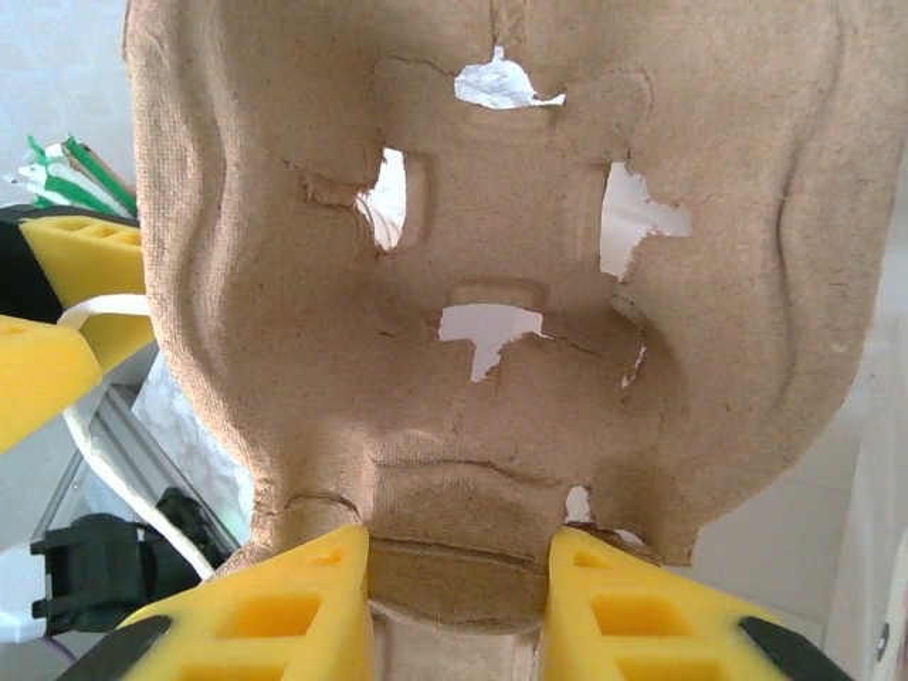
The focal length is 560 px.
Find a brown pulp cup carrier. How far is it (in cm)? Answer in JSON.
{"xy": [483, 270], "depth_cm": 9.8}
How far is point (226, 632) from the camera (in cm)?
6.3
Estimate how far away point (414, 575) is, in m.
0.091
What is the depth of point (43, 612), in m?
0.415
